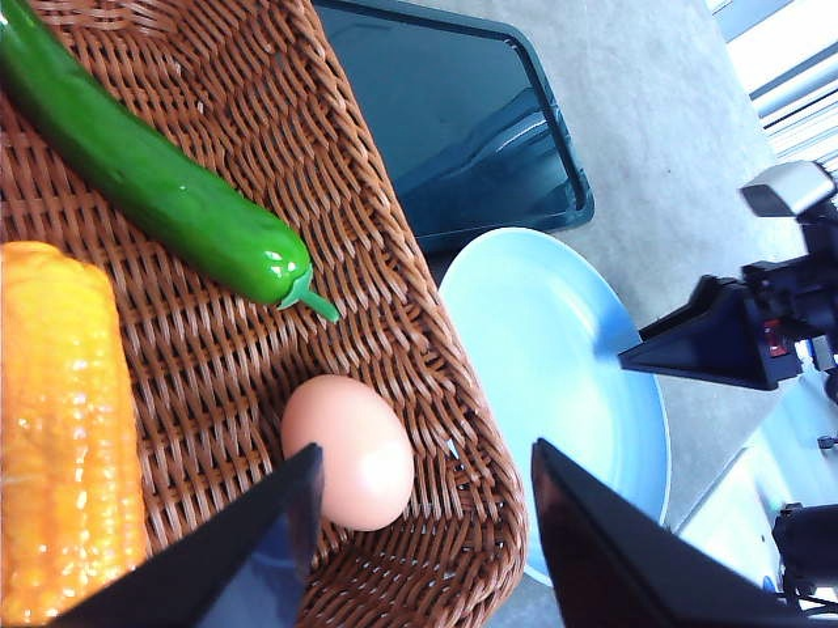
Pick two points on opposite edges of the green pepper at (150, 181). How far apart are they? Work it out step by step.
Physical span ~ 3.0 cm
Endpoints: (124, 212), (179, 148)
Apparent span = sqrt((179 - 124)**2 + (212 - 148)**2) = 84 px
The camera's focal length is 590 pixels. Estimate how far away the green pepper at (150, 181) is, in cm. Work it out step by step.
Depth = focal length * physical span / apparent span = 590 * 3.0 / 84 = 21.1 cm
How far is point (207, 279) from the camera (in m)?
0.233
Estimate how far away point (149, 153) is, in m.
0.209
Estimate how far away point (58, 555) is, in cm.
14.0
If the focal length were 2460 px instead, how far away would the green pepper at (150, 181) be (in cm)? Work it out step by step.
Depth = focal length * physical span / apparent span = 2460 * 3.0 / 84 = 87.9 cm
